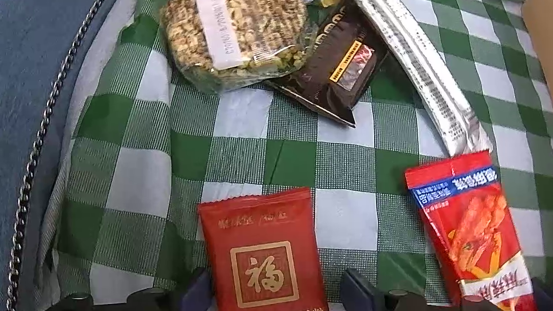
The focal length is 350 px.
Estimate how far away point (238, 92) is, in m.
0.198
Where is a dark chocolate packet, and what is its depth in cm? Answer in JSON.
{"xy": [348, 48], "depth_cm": 19.7}
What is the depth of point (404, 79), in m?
0.210
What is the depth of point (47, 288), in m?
0.151
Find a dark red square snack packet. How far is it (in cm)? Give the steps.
Location: (273, 308)
Edge pixels: (215, 284), (320, 267)
Span in pixels = sqrt((320 - 215)**2 + (284 - 267)**2) = 106 px
Actual span ~ 4.8 cm
Distance from the camera = focal length * actual span / span in pixels = 350 * 4.8 / 106 = 15.8 cm
